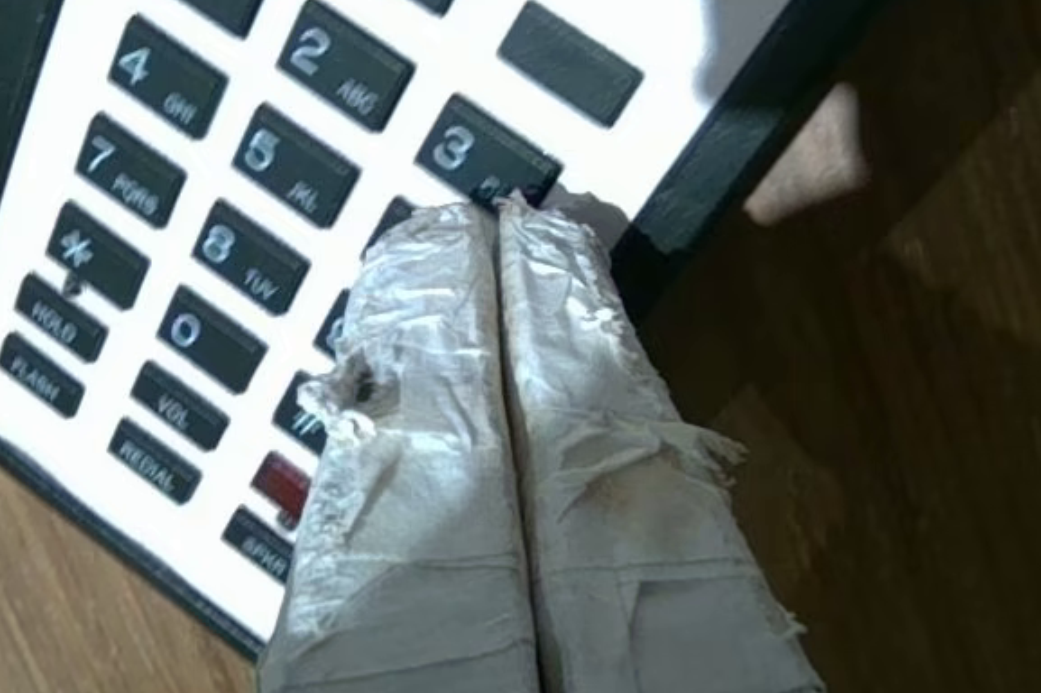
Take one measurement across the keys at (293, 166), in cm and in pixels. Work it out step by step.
Real size ≈ 1.5 cm
Edge pixels: (245, 132), (346, 203)
Apparent size = √((346 − 245)² + (203 − 132)²) = 123 px
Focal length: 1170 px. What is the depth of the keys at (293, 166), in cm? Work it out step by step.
Depth = focal length × real size ÷ apparent size = 1170 × 1.5 ÷ 123 = 14.3 cm
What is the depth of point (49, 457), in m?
0.18
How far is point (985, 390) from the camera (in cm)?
15.5
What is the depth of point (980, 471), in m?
0.16
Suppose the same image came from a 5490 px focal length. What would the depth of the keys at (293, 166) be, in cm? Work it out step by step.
Depth = focal length × real size ÷ apparent size = 5490 × 1.5 ÷ 123 = 67.0 cm
